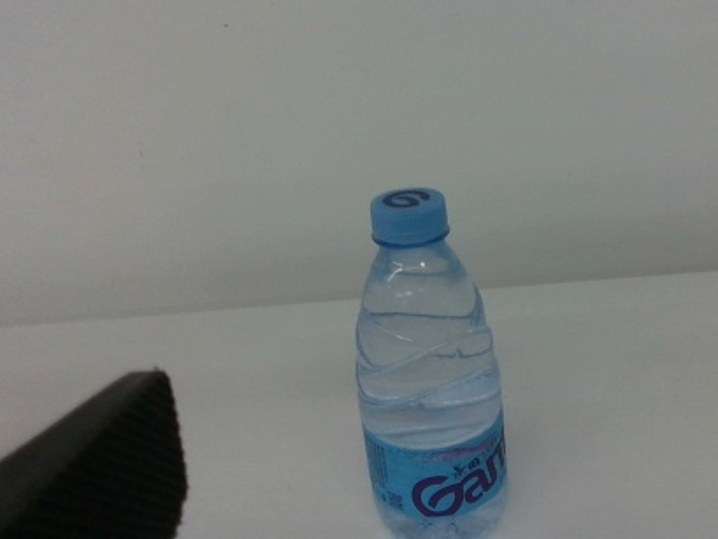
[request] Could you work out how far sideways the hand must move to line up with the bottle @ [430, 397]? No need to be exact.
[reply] left 1cm
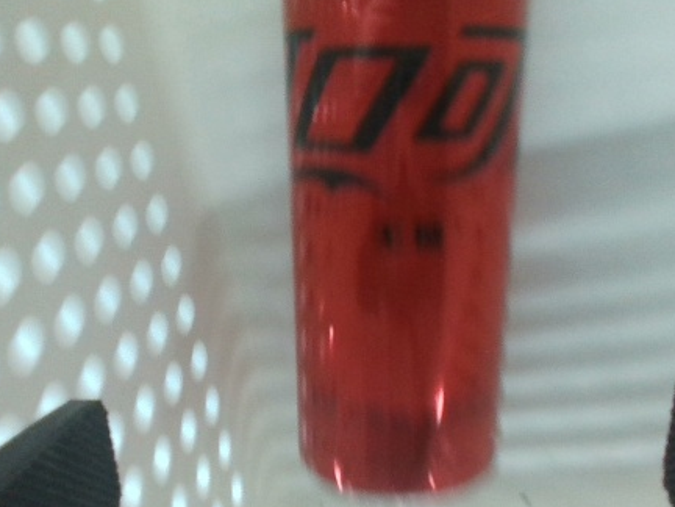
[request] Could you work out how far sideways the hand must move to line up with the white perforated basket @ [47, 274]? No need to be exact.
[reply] left 8cm
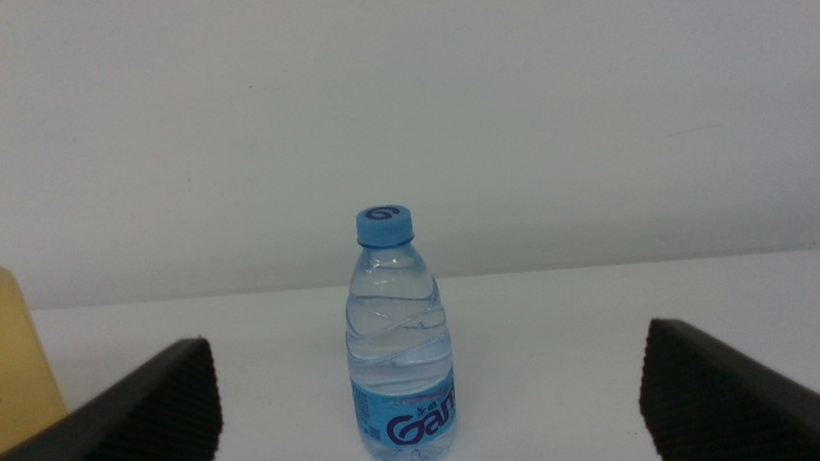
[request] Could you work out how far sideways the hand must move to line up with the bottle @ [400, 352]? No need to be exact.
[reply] left 1cm
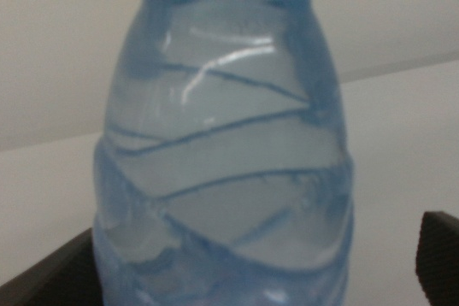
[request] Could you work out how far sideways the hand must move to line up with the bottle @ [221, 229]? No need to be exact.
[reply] left 2cm
